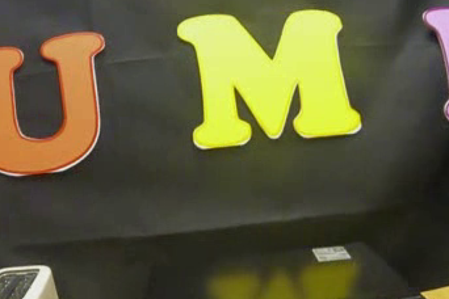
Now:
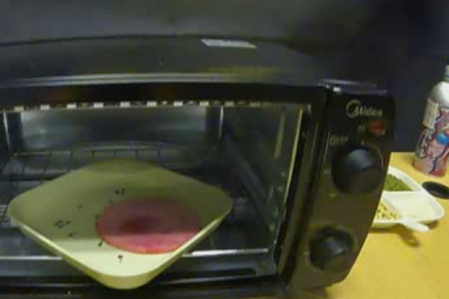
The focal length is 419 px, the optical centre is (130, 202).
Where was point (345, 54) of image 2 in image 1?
[416, 206]
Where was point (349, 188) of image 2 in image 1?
out of view
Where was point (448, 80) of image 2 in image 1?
out of view
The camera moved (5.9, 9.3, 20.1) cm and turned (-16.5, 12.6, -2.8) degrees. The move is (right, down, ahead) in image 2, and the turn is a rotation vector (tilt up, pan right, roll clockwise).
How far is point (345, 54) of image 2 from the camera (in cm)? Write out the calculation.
Match in image 1: (416, 206)
Lens distortion: too large to triangulate
Depth ≈ 58.5 cm
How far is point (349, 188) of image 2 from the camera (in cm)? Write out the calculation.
Match in image 1: out of view, so can't triangulate
Depth ≈ 22.8 cm
